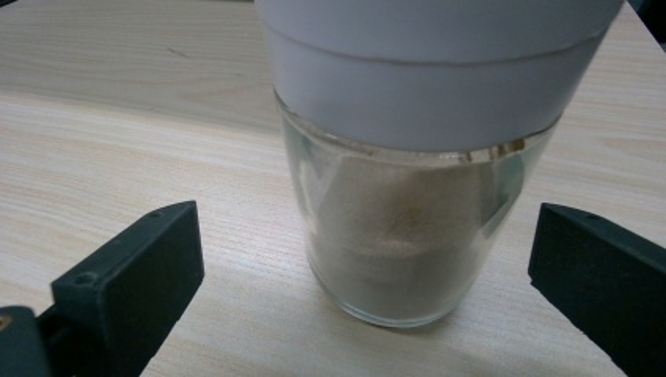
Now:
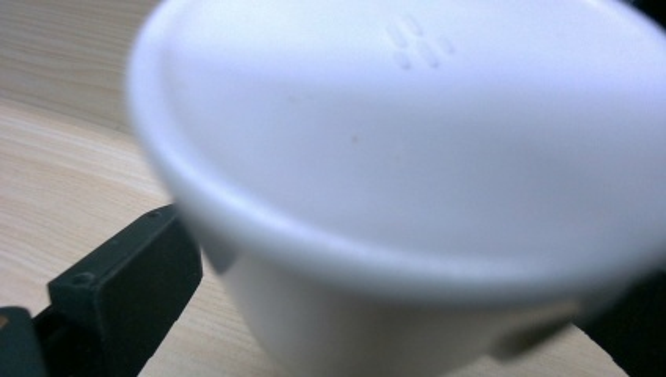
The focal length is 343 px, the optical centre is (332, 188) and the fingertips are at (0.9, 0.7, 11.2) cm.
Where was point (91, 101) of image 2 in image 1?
[128, 92]
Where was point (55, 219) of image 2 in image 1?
[95, 184]
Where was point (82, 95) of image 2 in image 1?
[119, 88]
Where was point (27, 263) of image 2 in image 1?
[68, 221]
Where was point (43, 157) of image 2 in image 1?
[84, 137]
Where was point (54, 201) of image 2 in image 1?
[94, 170]
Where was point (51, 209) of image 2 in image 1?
[90, 177]
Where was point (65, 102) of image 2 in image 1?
[104, 95]
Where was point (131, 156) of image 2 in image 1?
[164, 130]
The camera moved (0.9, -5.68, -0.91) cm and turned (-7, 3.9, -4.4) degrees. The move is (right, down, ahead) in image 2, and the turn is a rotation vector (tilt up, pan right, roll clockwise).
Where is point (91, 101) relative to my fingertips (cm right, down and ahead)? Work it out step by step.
Match in image 1: (128, 92)
Lens distortion: small
Without the rotation = (128, 92) rotated by (7, -3.9, 4.4) degrees = (95, 21)
Parallax in y = 21 − 101 = -80 px
Pixels from centre = 21 − 188 = -167 px
Depth = (focal length × move down − pixels from centre × move ahead) / parallax = (343 × (-5.68) − (-167) × (-0.91)) / (-80) = (-1948.24 − 151.97) / (-80) = -2100.21 / (-80) = 26.3 cm
Right of the camera ≈ -18.7 cm
Down from the camera ≈ -6.7 cm
Offset = (right, down, depth) − fingertips = (-18.7, -6.7, 26.3) − (0.9, 0.7, 11.2) = (-19.6, -7.4, 15.1) cm
Is that point where the fingertips would close? no
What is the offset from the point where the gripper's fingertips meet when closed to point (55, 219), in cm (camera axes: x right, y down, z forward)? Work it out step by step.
Match in image 1: (95, 184)
Lens distortion: small
Without the rotation = (95, 184) rotated by (7, -3.9, 4.4) degrees = (58, 120)
Parallax in y = 120 − 219 = -99 px
Pixels from centre = 120 − 188 = -68 px
Depth = (focal length × move down − pixels from centre × move ahead) / parallax = (343 × (-5.68) − (-68) × (-0.91)) / (-99) = (-1948.24 − 61.88) / (-99) = -2010.12 / (-99) = 20.3 cm
Right of the camera ≈ -16.6 cm
Down from the camera ≈ 1.9 cm
Offset = (right, down, depth) − fingertips = (-16.6, 1.9, 20.3) − (0.9, 0.7, 11.2) = (-17.5, 1.2, 9.1) cm
Is that point where the fingertips would close? no
